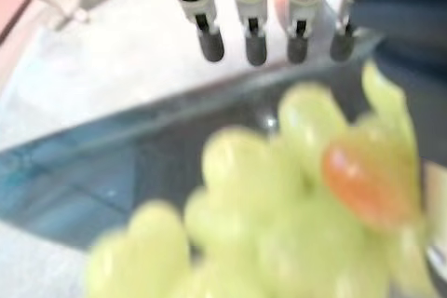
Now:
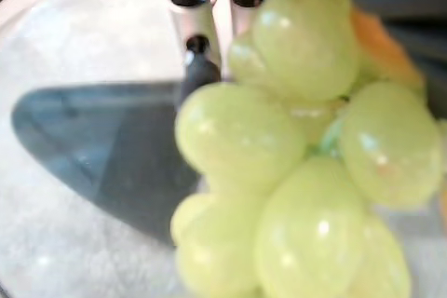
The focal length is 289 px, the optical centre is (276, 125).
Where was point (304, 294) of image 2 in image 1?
out of view
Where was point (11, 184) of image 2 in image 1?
[45, 243]
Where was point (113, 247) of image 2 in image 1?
hidden
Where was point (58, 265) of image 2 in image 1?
out of view
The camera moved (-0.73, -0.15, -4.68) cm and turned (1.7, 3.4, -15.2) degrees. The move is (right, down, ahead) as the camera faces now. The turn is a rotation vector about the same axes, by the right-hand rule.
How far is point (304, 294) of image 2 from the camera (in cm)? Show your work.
In image 1: out of view, so can't triangulate
Depth by eye ≈ 7.2 cm
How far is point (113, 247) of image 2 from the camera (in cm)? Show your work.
In image 1: hidden, so can't triangulate
Depth by eye ≈ 53.3 cm
